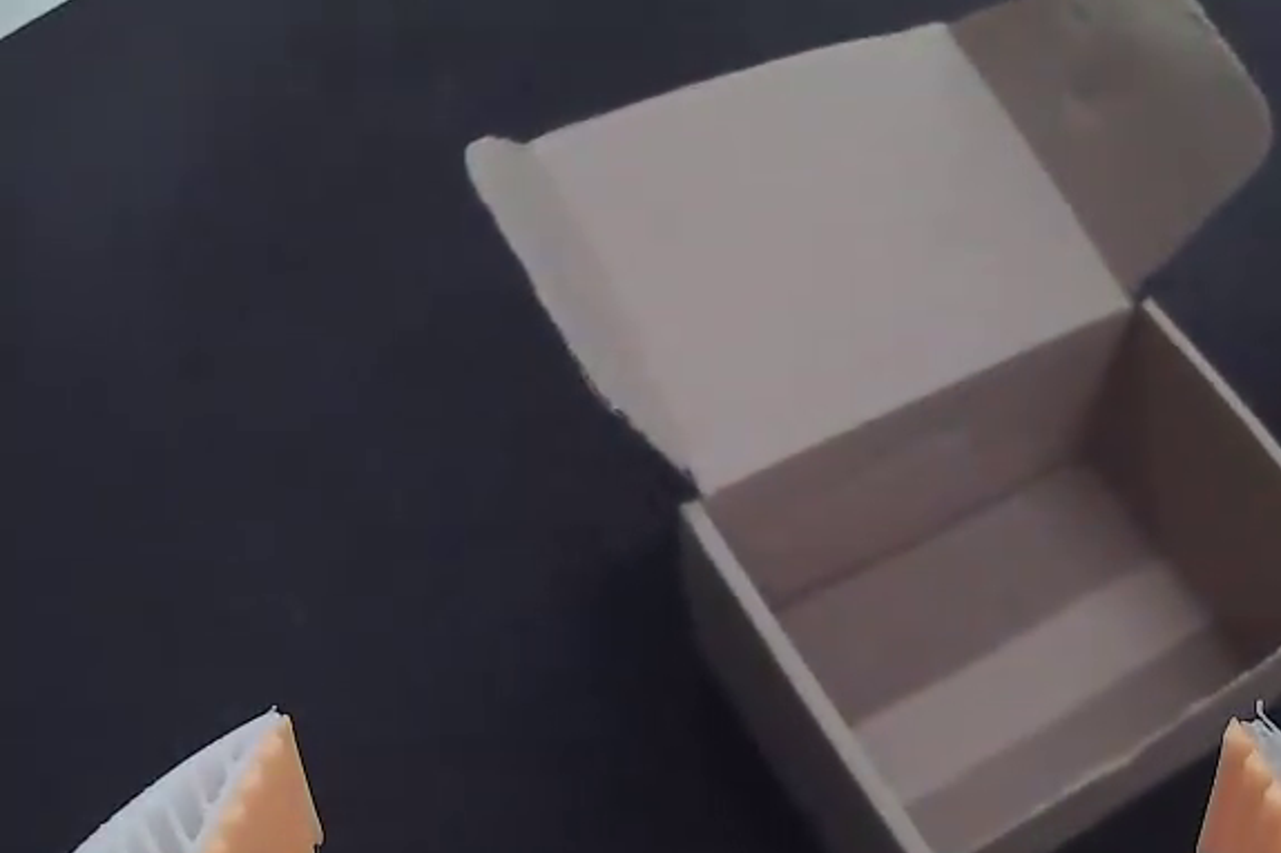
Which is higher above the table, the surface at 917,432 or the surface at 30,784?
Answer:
the surface at 917,432
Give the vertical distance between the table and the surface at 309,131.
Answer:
0.0cm
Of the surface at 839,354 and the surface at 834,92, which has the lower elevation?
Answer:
the surface at 839,354
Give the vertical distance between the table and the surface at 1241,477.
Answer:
7.2cm
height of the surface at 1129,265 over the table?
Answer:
10.6cm
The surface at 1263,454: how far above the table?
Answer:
8.8cm
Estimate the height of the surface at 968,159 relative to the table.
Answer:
11.6cm
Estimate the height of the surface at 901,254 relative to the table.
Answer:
10.6cm
